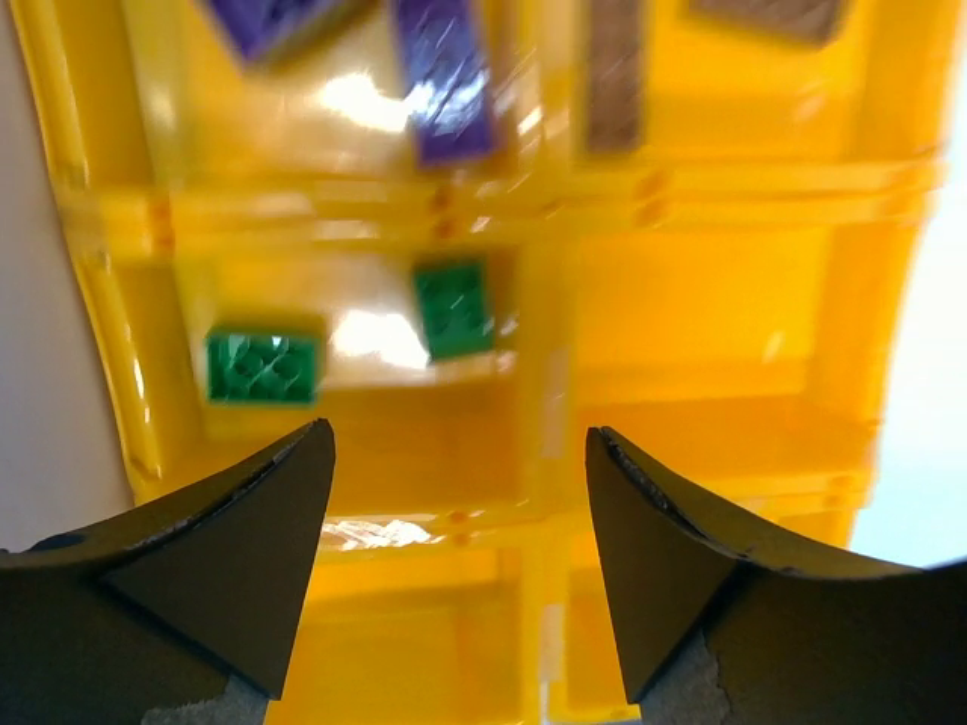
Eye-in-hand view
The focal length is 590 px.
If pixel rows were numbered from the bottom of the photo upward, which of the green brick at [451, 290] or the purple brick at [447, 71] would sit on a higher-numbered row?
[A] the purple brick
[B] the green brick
[A] the purple brick
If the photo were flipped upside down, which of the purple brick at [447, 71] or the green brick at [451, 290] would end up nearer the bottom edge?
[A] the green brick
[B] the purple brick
[B] the purple brick
